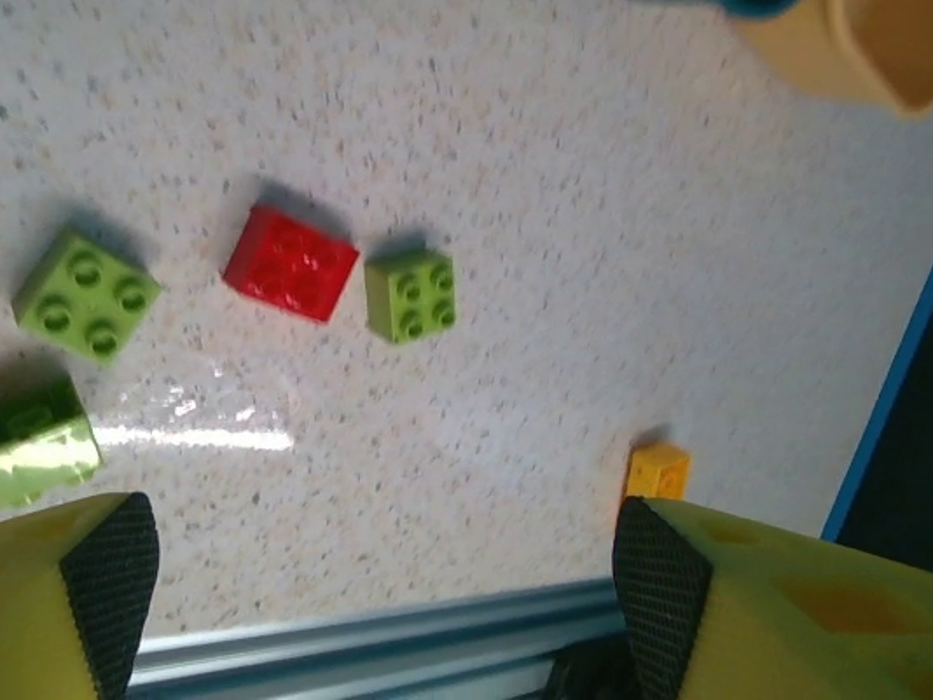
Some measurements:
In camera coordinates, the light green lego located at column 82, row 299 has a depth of 206 millimeters.
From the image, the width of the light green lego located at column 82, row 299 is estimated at 35 millimeters.
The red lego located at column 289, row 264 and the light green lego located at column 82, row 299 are 70 millimeters apart.
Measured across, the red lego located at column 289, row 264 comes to 42 millimeters.
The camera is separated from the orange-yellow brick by 407 millimeters.
